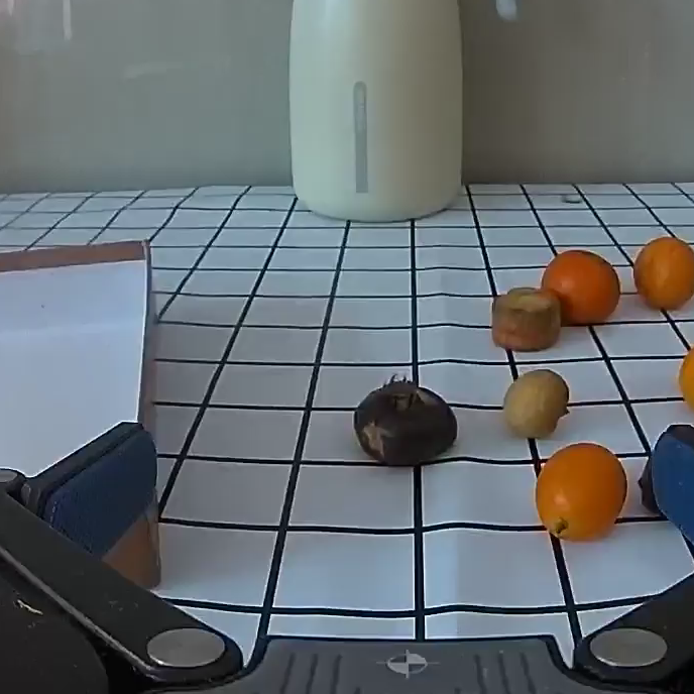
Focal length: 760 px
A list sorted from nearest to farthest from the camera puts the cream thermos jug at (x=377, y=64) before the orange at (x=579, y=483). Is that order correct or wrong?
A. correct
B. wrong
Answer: B.
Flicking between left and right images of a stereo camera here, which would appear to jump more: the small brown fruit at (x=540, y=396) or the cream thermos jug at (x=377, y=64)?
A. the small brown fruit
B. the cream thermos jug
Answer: A.
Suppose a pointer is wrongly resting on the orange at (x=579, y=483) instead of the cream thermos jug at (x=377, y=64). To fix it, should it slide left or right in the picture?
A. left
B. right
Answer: A.
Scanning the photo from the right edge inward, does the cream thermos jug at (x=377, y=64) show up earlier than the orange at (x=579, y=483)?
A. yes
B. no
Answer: B.
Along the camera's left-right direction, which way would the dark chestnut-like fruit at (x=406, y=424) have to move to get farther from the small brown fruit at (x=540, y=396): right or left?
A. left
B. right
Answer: A.
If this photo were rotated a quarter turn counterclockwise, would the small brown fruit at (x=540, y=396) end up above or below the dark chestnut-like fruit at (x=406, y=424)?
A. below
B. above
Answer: B.
